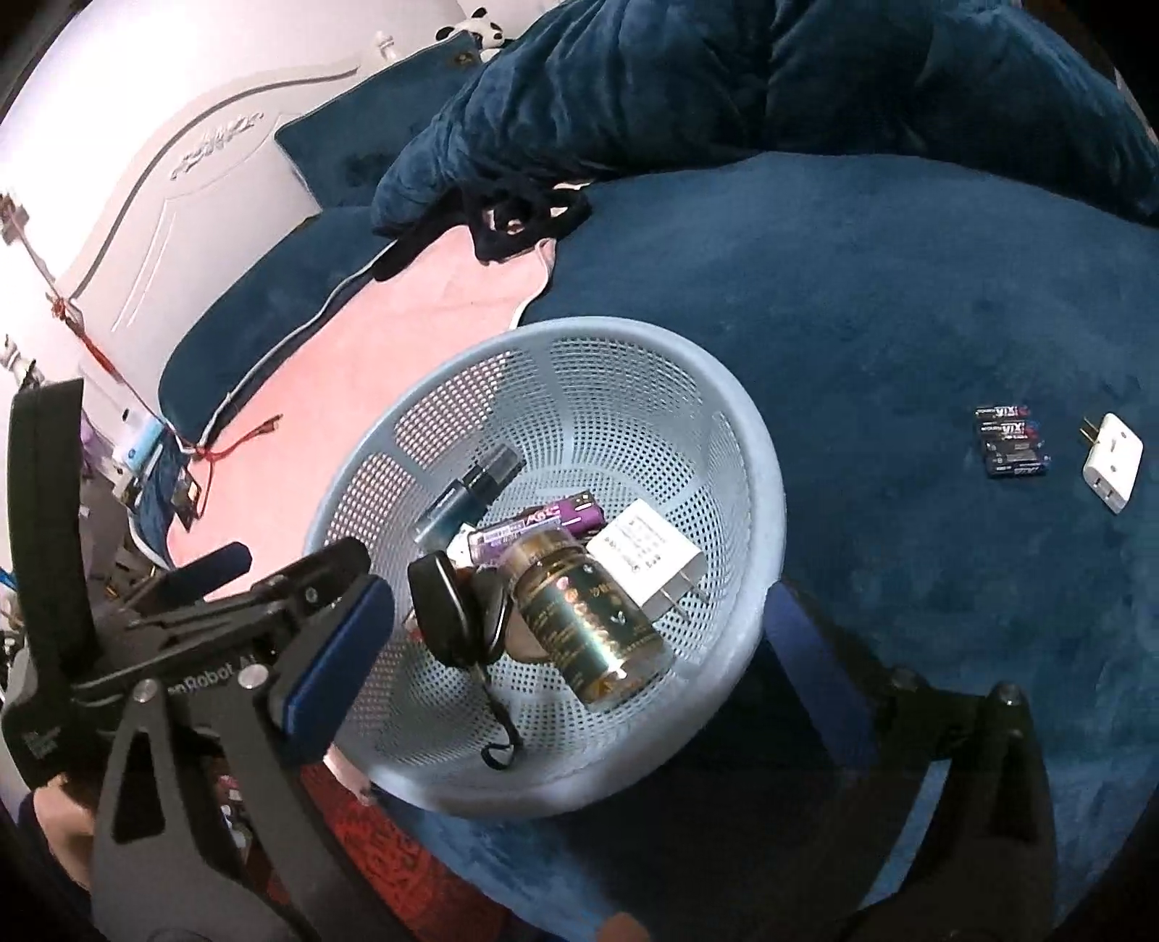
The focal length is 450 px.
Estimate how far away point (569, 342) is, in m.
0.25
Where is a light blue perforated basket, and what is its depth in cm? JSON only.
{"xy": [770, 464], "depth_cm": 14.9}
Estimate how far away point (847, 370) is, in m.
0.24
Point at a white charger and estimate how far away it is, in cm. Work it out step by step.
Position in the image: (645, 551)
Edges: (614, 519), (684, 594)
Size in the image = sqrt((684 - 614)**2 + (594 - 519)**2) = 103 px
Physical size ~ 5.0 cm
Distance = focal length * physical size / size in the image = 450 * 5.0 / 103 = 21.8 cm
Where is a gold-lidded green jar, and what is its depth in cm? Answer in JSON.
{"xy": [587, 624], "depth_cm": 17.1}
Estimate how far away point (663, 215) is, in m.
0.45
